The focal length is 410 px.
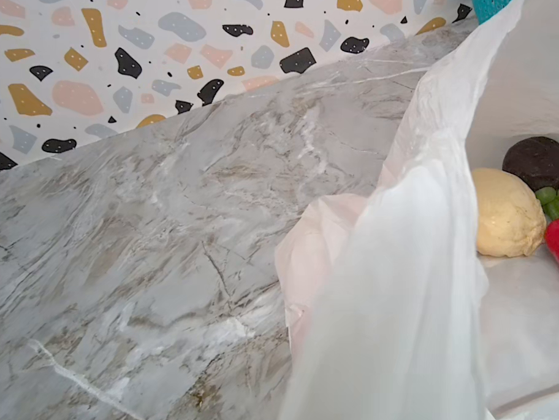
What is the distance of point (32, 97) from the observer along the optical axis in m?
0.720

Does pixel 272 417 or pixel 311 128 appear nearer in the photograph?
pixel 272 417

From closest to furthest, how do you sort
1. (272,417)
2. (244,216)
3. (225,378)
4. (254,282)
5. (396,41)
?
(272,417) < (225,378) < (254,282) < (244,216) < (396,41)

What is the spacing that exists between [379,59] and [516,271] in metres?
0.418

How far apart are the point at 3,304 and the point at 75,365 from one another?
15.2 centimetres

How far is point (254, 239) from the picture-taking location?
461mm

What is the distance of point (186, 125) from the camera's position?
0.679 metres

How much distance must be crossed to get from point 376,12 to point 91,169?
0.485 meters

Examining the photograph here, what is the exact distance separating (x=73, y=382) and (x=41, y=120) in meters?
0.451

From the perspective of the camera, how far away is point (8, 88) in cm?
70.9

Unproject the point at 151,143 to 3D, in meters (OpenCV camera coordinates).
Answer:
(-0.177, -0.091, 0.677)

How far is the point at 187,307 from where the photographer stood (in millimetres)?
432

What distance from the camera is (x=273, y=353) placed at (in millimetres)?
361

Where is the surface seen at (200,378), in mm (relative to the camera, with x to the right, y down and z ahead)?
(-60, 131, 372)

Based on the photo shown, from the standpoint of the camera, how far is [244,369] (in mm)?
361

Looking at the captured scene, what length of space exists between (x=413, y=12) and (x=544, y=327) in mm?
557

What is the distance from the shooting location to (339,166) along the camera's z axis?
0.490 m

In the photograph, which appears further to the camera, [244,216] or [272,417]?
[244,216]

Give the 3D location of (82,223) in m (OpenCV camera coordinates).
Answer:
(-0.232, 0.016, 0.593)

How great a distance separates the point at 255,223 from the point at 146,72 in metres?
0.354

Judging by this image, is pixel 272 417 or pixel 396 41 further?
pixel 396 41

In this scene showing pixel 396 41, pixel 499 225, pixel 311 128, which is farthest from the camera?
pixel 396 41

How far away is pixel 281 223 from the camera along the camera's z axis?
1.518 ft
